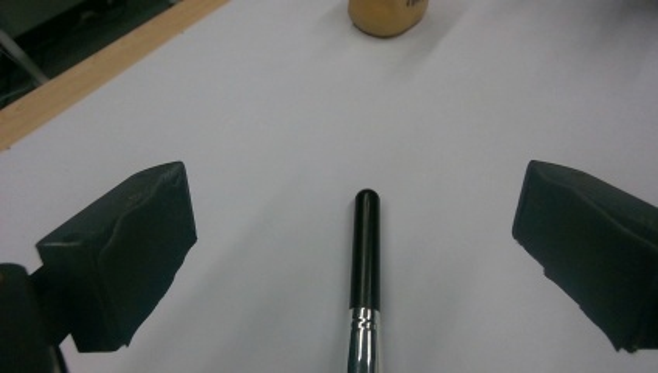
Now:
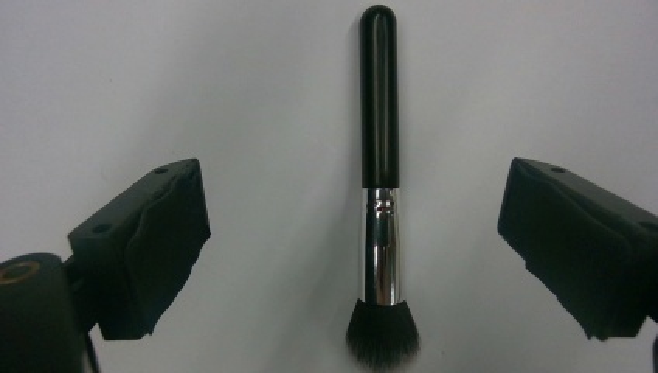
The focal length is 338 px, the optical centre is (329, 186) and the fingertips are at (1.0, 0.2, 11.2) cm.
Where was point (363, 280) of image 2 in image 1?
out of view
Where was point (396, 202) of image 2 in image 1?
[377, 324]
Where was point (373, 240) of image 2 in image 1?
[355, 353]
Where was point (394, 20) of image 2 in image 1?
[378, 198]
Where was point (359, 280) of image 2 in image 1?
out of view
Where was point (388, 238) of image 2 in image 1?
[369, 351]
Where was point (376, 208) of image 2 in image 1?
[360, 324]
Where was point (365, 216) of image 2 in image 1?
[349, 333]
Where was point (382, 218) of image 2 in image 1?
[365, 333]
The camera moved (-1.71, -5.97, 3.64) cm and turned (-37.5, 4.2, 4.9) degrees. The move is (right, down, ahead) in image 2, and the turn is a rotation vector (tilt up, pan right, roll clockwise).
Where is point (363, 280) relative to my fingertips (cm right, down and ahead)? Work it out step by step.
Match in image 1: out of view, so can't triangulate
Depth ≈ 14.8 cm
Right of the camera = (x - centre x) · depth / focal length = (363 - 329) · 14.8 / 338 = 1.5 cm
Down from the camera = (y - centre y) · depth / focal length = (280 - 186) · 14.8 / 338 = 4.1 cm
Offset = (right, down, depth) - fingertips = (1.5, 4.1, 14.8) - (1.0, 0.2, 11.2) = (0.5, 3.9, 3.6) cm
Would the fingertips close on that exact spot? no
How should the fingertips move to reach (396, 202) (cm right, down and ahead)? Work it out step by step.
Match in image 1: (377, 324)
Lens distortion: small
Corrected for the turn = (377, 324) rotated by (37.5, -4.2, -4.9) degrees = (351, 90)
Parallax in y = 90 - 202 = -112 px
Pixels from centre = 90 - 186 = -96 px
Depth = (focal length · move down - pixels from centre · move ahead) / parallax = (338 · (-5.97) - (-96) · 3.64) / (-112) = (-2017.86 - (-349.44)) / (-112) = -1668.42 / (-112) = 14.9 cm
Right of the camera = (x - centre x) · depth / focal length = (396 - 329) · 14.9 / 338 = 3.0 cm
Down from the camera = (y - centre y) · depth / focal length = (202 - 186) · 14.9 / 338 = 0.7 cm
Offset = (right, down, depth) - fingertips = (3.0, 0.7, 14.9) - (1.0, 0.2, 11.2) = (2.0, 0.5, 3.7) cm
Would the fingertips close on that exact spot? no
